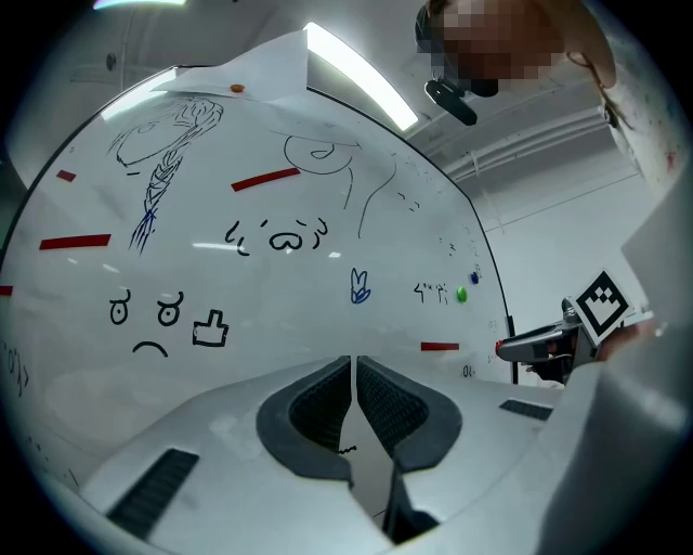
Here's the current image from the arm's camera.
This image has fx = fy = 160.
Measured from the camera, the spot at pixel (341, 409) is 0.087 metres away.
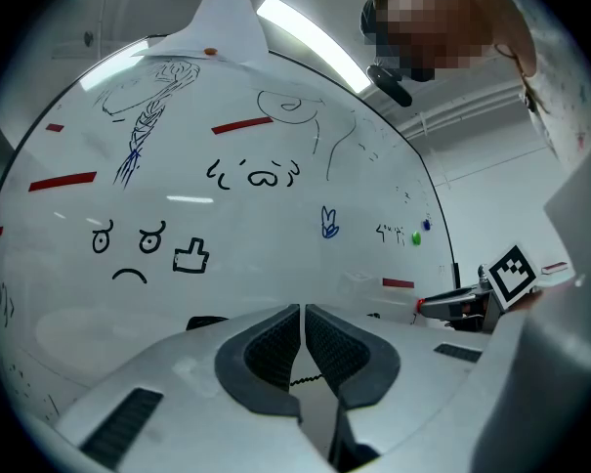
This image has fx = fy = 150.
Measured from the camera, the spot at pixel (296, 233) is 0.137 metres away.
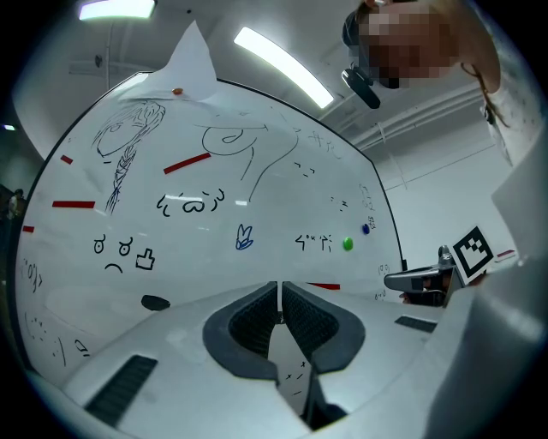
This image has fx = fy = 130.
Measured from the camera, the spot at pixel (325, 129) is 0.460 metres away.
